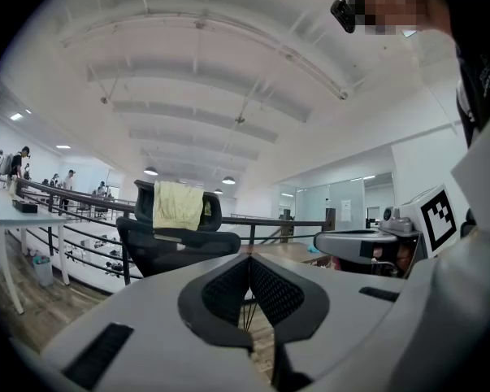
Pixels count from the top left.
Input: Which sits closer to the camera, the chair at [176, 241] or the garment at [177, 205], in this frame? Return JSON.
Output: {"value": "garment"}
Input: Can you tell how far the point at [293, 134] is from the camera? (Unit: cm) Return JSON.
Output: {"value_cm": 307.6}
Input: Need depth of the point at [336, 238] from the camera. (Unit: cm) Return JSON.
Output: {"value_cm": 12.8}
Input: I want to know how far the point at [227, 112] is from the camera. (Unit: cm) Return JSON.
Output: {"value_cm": 278.7}
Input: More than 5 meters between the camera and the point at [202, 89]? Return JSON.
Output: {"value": false}
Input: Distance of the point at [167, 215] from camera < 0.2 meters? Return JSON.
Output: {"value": false}
